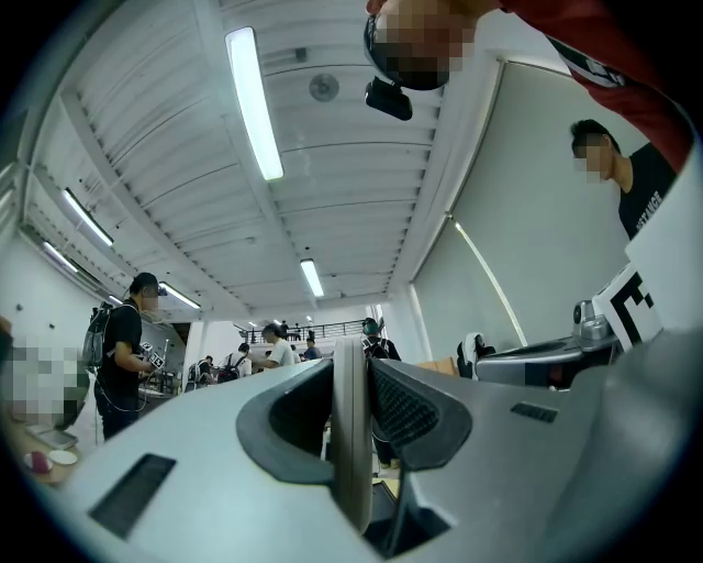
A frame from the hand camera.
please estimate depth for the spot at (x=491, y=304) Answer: I'd estimate 159.8 centimeters.
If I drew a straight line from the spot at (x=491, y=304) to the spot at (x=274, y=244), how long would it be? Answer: Close to 322.8 centimeters.
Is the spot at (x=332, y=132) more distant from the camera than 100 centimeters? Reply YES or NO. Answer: YES
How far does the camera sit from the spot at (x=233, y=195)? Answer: About 173.4 centimeters.
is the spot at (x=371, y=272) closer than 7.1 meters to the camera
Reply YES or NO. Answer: YES
